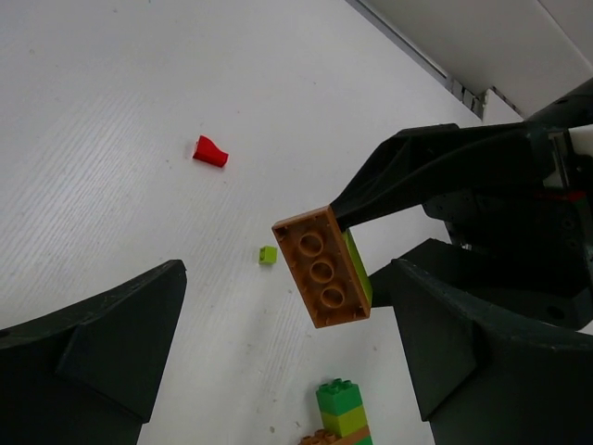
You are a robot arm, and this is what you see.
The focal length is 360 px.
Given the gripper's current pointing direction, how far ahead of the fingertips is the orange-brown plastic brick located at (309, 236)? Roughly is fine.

Approx. 3 cm

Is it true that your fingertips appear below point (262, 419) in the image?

No

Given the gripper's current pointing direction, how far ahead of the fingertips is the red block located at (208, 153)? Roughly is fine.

Approx. 20 cm

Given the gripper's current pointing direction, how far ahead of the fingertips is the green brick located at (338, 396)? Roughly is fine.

Approx. 1 cm

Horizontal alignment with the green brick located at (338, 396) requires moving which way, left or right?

Right

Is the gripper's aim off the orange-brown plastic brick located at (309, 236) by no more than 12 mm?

No

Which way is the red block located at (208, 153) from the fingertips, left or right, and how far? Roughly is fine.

8 cm to the left

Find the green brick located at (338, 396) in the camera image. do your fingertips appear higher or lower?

Higher

